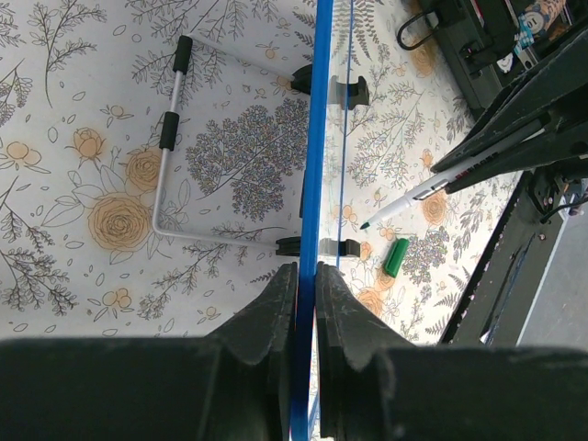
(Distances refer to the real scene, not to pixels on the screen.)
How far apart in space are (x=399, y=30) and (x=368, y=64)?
6.0 cm

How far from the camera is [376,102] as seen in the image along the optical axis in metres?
0.403

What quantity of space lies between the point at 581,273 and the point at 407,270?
42.0 cm

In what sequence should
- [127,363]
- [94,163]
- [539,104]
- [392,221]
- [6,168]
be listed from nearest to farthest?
[127,363] < [539,104] < [6,168] < [94,163] < [392,221]

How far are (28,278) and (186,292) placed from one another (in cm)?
9.8

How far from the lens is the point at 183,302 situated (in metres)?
0.295

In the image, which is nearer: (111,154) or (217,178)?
(111,154)

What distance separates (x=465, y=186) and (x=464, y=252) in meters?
0.256

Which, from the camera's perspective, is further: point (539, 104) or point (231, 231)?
point (231, 231)

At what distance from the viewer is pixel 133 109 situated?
0.926 feet

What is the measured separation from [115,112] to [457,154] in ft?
0.748

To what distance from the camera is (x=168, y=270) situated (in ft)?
0.955

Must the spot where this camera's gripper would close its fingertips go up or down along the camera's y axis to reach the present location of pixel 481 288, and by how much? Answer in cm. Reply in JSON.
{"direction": "down", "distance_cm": 6.6}

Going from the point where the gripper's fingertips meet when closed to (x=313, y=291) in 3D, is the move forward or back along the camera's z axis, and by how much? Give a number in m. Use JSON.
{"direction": "back", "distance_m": 0.027}

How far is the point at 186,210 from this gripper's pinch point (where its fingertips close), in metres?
0.175

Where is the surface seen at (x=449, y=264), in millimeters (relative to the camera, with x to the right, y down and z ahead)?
(184, 52, 456)

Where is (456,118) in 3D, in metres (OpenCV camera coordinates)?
(0.198, -0.125, 0.471)

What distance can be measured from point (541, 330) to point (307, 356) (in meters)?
0.583

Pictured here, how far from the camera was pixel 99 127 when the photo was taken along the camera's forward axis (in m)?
0.271

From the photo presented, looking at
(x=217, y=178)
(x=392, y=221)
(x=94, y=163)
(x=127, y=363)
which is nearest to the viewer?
(x=127, y=363)

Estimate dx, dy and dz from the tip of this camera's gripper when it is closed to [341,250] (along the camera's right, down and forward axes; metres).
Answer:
(0.035, 0.006, 0.194)

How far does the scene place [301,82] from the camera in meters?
0.345

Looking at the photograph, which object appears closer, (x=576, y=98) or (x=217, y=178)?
(x=576, y=98)

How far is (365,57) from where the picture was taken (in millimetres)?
397

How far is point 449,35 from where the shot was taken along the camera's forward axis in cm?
43.0

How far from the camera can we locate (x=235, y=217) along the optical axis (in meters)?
0.319

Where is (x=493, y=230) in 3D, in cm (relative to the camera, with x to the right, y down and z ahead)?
(26.5, 1.3, 50.7)
